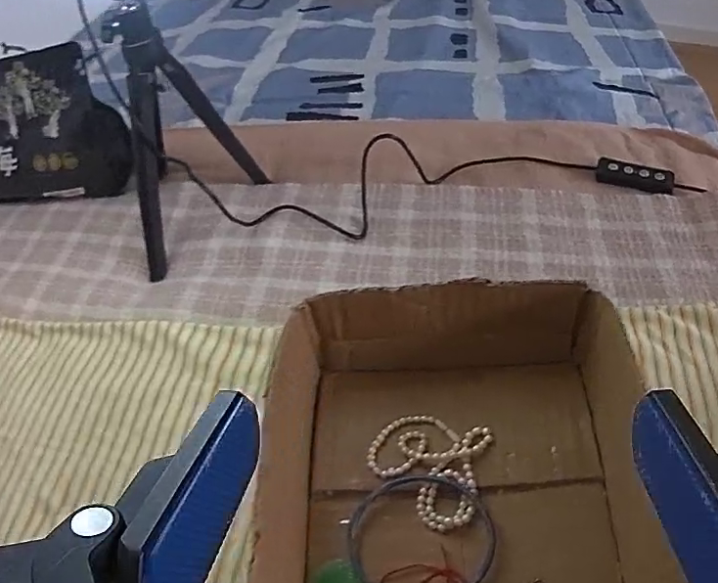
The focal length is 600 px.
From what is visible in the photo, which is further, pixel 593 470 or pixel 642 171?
pixel 642 171

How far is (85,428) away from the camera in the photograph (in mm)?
348

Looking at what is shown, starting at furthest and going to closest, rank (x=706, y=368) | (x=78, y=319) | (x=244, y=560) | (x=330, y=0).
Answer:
1. (x=330, y=0)
2. (x=78, y=319)
3. (x=706, y=368)
4. (x=244, y=560)

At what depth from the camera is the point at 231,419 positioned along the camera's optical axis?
108 mm

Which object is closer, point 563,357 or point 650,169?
point 563,357

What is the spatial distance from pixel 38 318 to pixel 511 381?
34.5 centimetres

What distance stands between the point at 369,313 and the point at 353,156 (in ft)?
0.775

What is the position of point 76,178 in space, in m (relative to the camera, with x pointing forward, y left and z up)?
(0.507, 0.263, 0.097)

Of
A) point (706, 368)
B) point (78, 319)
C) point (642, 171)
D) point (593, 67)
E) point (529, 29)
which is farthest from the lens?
point (529, 29)

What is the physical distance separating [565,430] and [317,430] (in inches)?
5.32

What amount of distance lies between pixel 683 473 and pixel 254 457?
0.257 ft

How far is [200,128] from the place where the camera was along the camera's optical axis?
1.916ft

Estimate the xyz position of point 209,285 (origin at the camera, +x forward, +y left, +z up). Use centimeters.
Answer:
(42.7, 10.8, 0.3)

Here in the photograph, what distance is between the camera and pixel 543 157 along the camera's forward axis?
1.624 feet

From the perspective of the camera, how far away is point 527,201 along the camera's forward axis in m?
0.455

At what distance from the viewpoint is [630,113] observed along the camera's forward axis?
0.567 m

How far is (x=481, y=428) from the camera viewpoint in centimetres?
31.2

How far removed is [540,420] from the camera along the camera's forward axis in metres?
0.313

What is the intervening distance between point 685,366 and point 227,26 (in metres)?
0.777

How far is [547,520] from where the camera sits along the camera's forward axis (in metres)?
0.276

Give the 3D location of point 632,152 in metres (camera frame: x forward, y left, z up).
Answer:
(0.497, -0.247, 0.125)

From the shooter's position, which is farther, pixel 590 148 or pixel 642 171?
pixel 590 148

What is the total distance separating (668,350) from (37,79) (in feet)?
1.773
